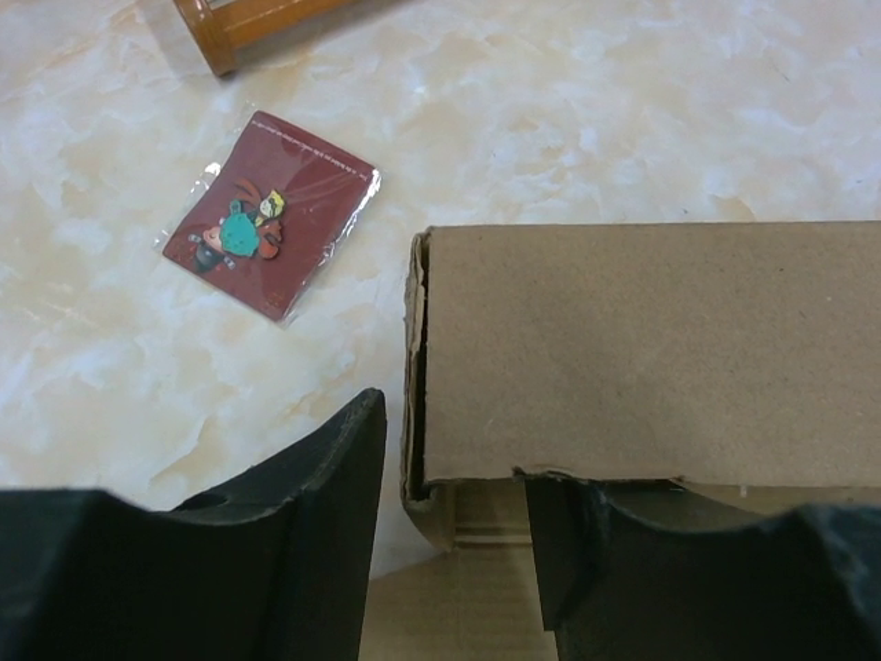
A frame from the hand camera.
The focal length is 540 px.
**Does the dark-red card near [289, 193] lie on the left-hand or right-hand side of the gripper?**
Left, as far as I can tell.

**how far forward must the claw go to be level with the dark-red card near [289, 193]
[cm]**
About 9.0 cm, forward only.

